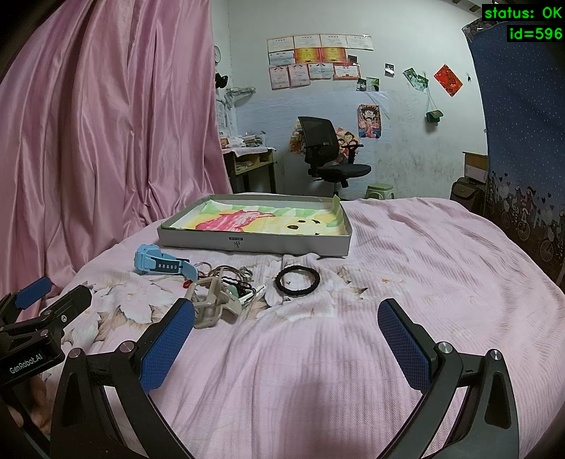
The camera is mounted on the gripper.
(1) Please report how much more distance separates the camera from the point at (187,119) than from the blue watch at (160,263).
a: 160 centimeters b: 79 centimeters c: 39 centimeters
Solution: b
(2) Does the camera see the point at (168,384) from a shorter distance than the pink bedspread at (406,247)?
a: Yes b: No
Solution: a
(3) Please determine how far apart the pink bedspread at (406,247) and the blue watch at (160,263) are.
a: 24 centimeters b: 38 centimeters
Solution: b
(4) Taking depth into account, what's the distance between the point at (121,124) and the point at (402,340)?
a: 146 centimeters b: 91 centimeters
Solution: b
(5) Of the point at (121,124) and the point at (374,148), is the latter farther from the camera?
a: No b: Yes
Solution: b
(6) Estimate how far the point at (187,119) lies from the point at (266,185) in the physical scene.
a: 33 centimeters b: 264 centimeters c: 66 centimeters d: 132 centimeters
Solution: d
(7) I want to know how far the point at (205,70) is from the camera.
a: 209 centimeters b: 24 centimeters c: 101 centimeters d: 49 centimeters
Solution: c
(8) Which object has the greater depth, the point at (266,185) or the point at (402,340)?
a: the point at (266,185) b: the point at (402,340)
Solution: a
